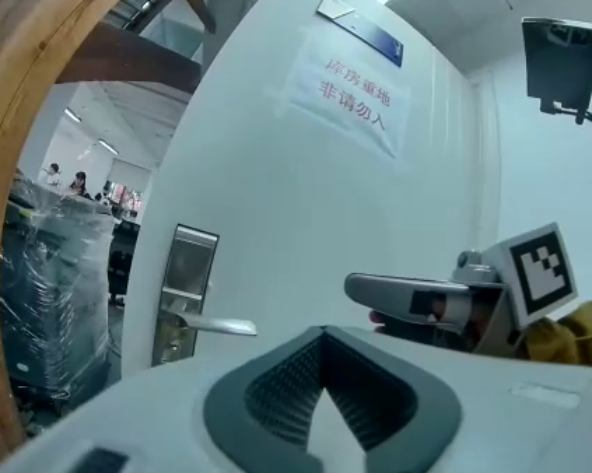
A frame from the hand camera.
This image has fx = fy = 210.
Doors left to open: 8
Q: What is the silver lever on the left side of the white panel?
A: It is a door handle.
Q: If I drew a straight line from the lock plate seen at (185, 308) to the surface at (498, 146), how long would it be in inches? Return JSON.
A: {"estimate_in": 40.6}
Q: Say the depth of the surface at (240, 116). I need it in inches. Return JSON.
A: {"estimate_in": 13.3}
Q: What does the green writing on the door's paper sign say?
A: The writing is red, not green.
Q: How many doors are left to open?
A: 8 doors
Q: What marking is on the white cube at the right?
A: It has a black and white square marker pattern, like a fiducial tag.
